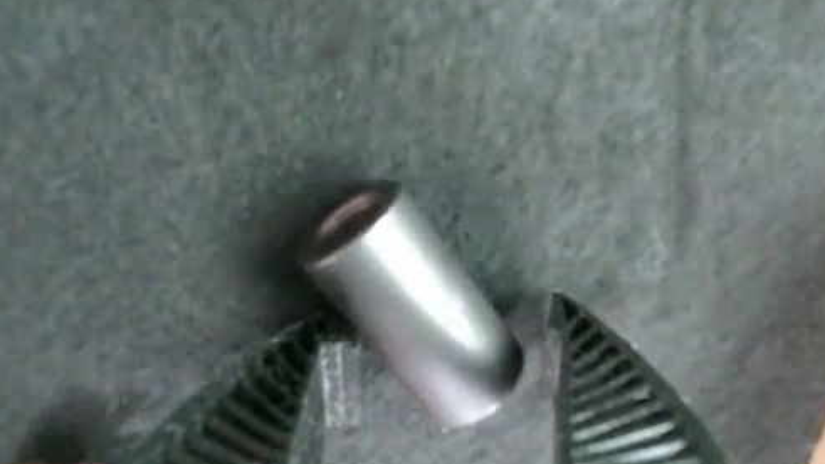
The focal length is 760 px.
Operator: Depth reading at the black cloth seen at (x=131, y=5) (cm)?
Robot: About 11 cm
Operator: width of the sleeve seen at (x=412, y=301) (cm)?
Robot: About 2 cm
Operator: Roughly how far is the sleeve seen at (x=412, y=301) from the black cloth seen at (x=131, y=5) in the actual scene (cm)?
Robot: About 6 cm
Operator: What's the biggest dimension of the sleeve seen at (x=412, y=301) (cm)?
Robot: About 4 cm
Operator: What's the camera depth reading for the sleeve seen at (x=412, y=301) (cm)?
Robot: About 11 cm
